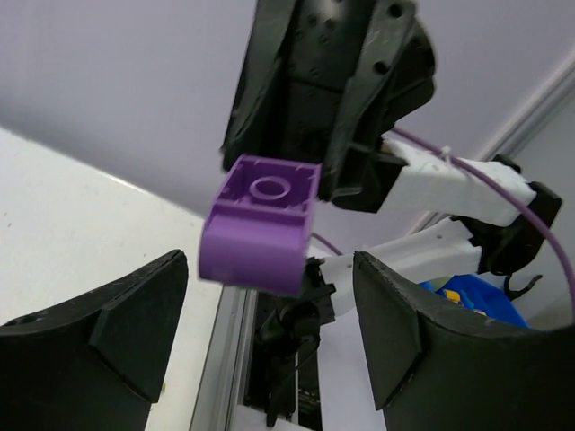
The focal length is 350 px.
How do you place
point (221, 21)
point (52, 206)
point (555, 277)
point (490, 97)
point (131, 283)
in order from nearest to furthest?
point (131, 283) → point (52, 206) → point (221, 21) → point (490, 97) → point (555, 277)

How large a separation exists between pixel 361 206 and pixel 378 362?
222 mm

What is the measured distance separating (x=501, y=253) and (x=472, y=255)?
3.2 cm

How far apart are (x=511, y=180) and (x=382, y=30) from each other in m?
0.288

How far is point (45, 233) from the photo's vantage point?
0.478m

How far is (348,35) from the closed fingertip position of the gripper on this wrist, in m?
0.131

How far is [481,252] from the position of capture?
42.2 centimetres

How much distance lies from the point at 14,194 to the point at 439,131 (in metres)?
0.692

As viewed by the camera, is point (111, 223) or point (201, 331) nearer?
point (201, 331)

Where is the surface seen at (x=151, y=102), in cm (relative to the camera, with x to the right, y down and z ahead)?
(-22.8, -20.5, 61.9)

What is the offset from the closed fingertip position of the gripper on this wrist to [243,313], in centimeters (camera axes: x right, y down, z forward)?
(-5.1, 13.0, 39.4)

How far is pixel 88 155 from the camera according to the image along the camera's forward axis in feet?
2.205

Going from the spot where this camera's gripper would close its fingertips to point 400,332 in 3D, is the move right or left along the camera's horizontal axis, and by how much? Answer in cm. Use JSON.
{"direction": "right", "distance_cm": 3.5}

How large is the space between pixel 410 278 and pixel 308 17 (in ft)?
1.102

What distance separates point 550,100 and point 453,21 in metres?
0.219

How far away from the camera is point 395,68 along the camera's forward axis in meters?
0.182

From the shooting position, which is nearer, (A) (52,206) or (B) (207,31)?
(A) (52,206)

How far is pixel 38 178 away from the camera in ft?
1.787

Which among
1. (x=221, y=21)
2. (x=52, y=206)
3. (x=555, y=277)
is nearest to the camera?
(x=52, y=206)

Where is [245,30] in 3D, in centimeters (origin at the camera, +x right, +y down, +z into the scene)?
(-5.6, -30.0, 55.6)

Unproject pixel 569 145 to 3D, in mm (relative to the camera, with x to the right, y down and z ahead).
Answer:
(548, -139, 662)

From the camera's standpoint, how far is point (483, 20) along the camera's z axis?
1.761 ft

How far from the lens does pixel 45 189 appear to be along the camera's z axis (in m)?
0.535

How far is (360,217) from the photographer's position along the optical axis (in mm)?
748

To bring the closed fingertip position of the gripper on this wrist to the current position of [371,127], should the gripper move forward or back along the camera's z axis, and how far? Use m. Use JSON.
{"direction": "forward", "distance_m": 0.041}

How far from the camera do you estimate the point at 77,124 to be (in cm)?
64.1

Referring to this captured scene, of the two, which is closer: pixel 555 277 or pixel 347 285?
pixel 347 285
